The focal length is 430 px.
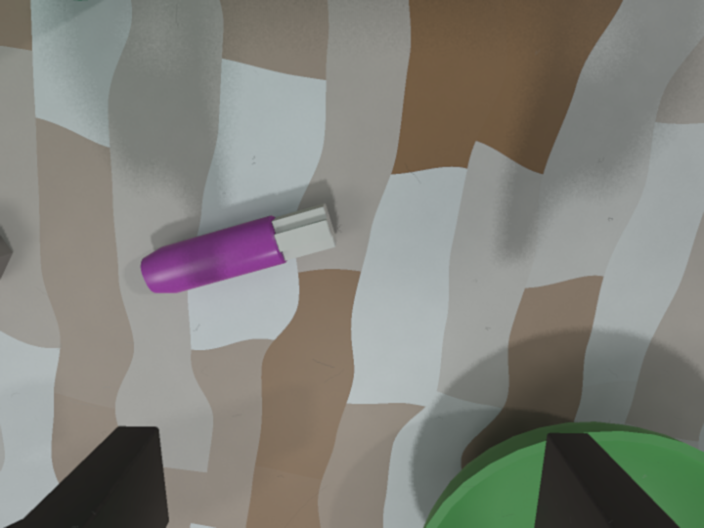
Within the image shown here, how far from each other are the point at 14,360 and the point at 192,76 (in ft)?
0.361

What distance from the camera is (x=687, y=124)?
118 mm

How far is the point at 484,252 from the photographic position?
0.129 meters

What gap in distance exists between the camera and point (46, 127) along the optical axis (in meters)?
0.121

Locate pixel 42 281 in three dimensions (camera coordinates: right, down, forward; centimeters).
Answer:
(-9.6, 0.5, 13.4)

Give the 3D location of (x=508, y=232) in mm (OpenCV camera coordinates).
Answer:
(46, -9, 127)

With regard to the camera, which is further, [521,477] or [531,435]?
[521,477]

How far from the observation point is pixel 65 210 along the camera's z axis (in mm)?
128

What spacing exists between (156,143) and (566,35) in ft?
0.373

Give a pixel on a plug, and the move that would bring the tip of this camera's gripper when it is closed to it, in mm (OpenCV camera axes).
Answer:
[238,250], offset (-31, -45, 35)

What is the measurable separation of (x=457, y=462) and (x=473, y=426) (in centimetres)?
1.6

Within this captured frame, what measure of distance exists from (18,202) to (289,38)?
93mm

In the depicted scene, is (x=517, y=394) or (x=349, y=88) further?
(x=517, y=394)

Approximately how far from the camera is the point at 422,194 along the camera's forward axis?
0.125 metres

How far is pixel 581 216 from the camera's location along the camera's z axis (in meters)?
0.126

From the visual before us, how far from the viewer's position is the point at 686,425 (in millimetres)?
146

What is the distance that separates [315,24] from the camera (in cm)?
11.2
